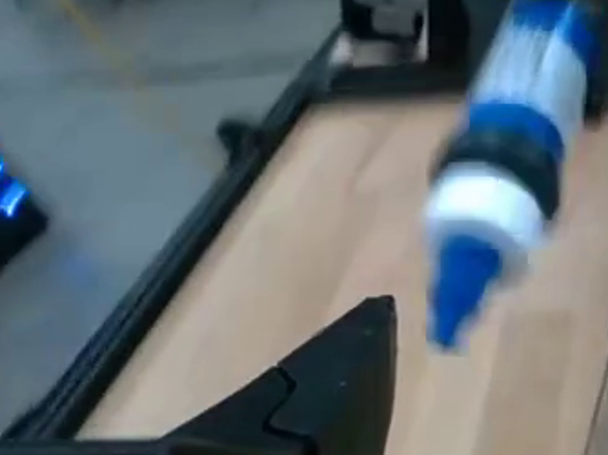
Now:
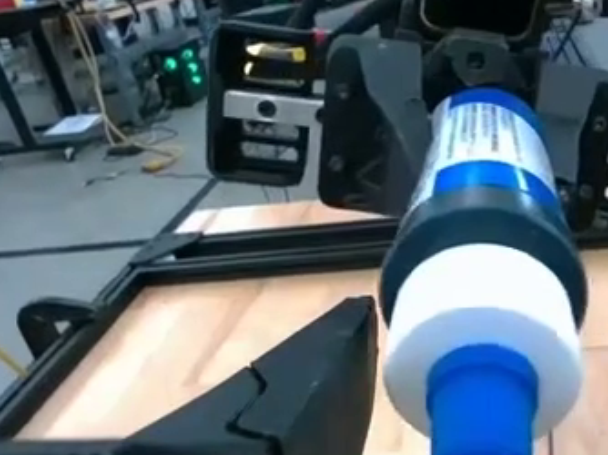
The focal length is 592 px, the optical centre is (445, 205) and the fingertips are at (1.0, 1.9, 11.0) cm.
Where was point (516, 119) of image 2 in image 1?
[551, 40]
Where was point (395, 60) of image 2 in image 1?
out of view
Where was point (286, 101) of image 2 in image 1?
out of view
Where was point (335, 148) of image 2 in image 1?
[438, 31]
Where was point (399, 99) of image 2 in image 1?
out of view
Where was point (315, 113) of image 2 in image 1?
out of view
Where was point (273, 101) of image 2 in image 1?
out of view
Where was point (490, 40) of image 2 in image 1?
out of view
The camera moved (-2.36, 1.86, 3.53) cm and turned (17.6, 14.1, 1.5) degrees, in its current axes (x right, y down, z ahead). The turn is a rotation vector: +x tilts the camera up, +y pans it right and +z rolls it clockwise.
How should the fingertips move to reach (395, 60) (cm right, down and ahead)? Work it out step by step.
In image 1: out of view, so can't triangulate
Depth by eye ≈ 18.4 cm
Right of the camera = (x − centre x) × depth ÷ focal length = (395 − 445) × 18.4 ÷ 592 = -1.6 cm
Down from the camera = (y − centre y) × depth ÷ focal length = (60 − 205) × 18.4 ÷ 592 = -4.5 cm
From the fingertips = (right, down, depth) − fingertips = (-1.6, -4.5, 18.4) − (1.0, 1.9, 11.0) = (-2.6, -6.4, 7.4) cm
Would closing now pinch that exact spot? no
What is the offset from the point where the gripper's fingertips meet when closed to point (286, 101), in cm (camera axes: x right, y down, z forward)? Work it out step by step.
In image 1: out of view, so can't triangulate
Depth by eye ≈ 20.5 cm
Right of the camera = (x − centre x) × depth ÷ focal length = (286 − 445) × 20.5 ÷ 592 = -5.5 cm
Down from the camera = (y − centre y) × depth ÷ focal length = (101 − 205) × 20.5 ÷ 592 = -3.6 cm
From the fingertips = (right, down, depth) − fingertips = (-5.5, -3.6, 20.5) − (1.0, 1.9, 11.0) = (-6.5, -5.5, 9.5) cm
Would closing now pinch that exact spot? no
